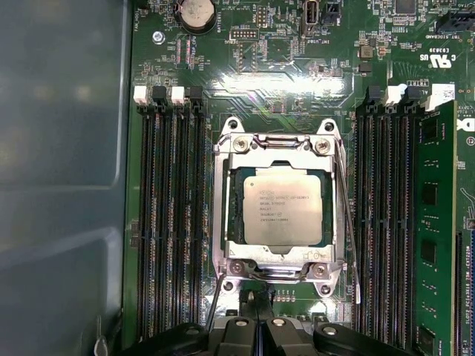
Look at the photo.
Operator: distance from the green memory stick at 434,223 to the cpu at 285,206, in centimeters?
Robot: approximately 7.6 centimeters
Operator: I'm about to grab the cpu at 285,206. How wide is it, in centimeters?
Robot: approximately 4.4 centimeters
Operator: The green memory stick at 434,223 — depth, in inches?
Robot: approximately 5.9 inches
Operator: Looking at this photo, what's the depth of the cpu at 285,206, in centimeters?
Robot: approximately 16.3 centimeters
